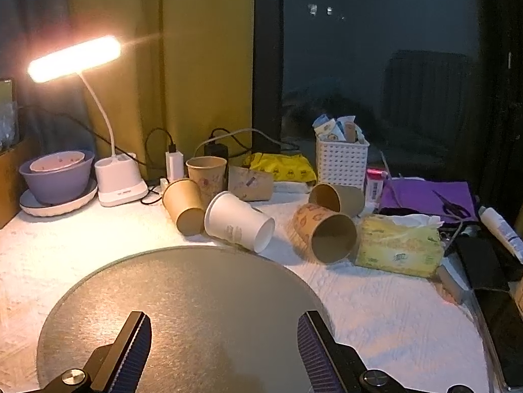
(1) Is the desk lamp the wrong answer to 'which is more to the left in this image, the desk lamp or the white cup at (232, 220)?'
Solution: No.
(2) If the desk lamp were pushed directly away from the centre of the photo, which way would it move in the image, right or left?
Solution: Left.
(3) Which half of the picture (right or left) would you mask so that the part of the white cloth at (403, 329) stays visible?
Solution: Left.
(4) Towing the brown cup at (330, 233) and the desk lamp away from the lens together, is the desk lamp the trailing one?
Solution: No.
